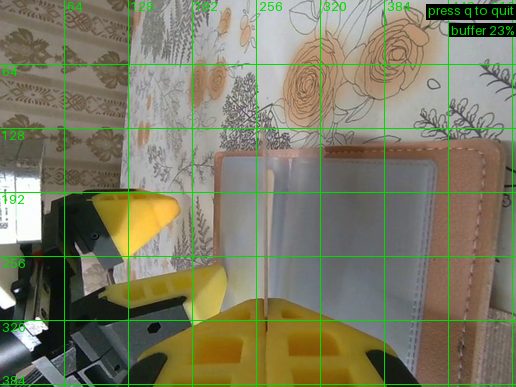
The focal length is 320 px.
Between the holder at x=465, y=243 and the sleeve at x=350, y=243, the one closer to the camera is the holder.
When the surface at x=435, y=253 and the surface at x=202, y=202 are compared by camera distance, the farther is the surface at x=202, y=202.
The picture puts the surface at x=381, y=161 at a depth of 11cm.
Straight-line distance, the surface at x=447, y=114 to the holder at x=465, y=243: 4cm.
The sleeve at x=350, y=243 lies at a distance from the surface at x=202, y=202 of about 15cm.
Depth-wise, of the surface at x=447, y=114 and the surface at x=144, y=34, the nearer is the surface at x=447, y=114.
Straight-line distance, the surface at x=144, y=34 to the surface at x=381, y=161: 46cm.
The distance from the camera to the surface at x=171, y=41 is 34cm.
